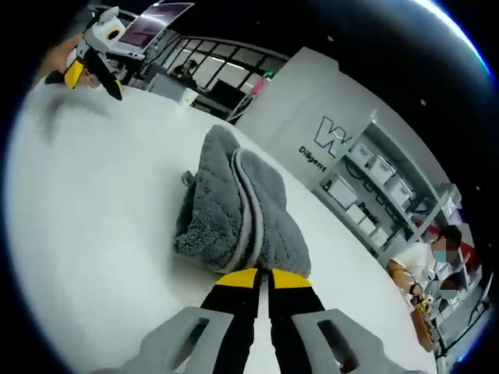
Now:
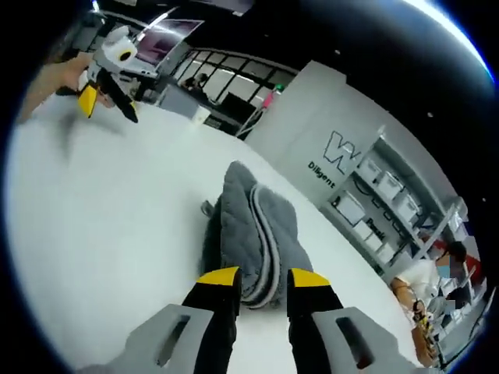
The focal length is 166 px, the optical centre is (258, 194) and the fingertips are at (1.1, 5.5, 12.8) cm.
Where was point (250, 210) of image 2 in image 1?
[230, 170]
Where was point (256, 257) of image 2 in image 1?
[234, 216]
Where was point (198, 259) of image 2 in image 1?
[173, 229]
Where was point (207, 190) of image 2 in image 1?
[189, 164]
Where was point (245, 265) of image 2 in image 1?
[222, 224]
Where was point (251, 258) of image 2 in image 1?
[229, 217]
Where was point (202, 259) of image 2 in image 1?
[178, 228]
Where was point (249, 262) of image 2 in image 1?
[227, 221]
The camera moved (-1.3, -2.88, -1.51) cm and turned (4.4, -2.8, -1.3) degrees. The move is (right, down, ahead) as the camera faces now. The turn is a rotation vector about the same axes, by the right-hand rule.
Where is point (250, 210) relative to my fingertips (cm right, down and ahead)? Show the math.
Same point in image 1: (230, 170)
Lens distortion: small
Without the rotation = (230, 170) rotated by (-4.4, 2.8, 1.3) degrees = (239, 182)
Parallax in y = 182 − 210 = -28 px
Pixels from centre = 182 − 194 = -12 px
Depth = (focal length × move down − pixels from centre × move ahead) ÷ parallax = (166 × (-2.88) − (-12) × (-1.51)) ÷ (-28) = (-478.08 − 18.12) ÷ (-28) = -496.2 ÷ (-28) = 17.7 cm
Right of the camera = (x − centre x) × depth ÷ focal length = (250 − 258) × 17.7 ÷ 166 = -0.9 cm
Down from the camera = (y − centre y) × depth ÷ focal length = (210 − 194) × 17.7 ÷ 166 = 1.7 cm
From the fingertips = (right, down, depth) − fingertips = (-0.9, 1.7, 17.7) − (1.1, 5.5, 12.8) = (-2.0, -3.8, 4.9) cm
Would closing now pinch that exact spot? no
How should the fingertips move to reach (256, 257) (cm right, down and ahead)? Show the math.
Same point in image 1: (234, 216)
Lens distortion: too large to triangulate
Depth ≈ 13.5 cm
Right of the camera ≈ -0.2 cm
Down from the camera ≈ 5.4 cm
From the fingertips = (right, down, depth) − fingertips = (-0.2, 5.4, 13.5) − (1.1, 5.5, 12.8) = (-1.3, -0.1, 0.7) cm
Would closing now pinch that exact spot? maybe
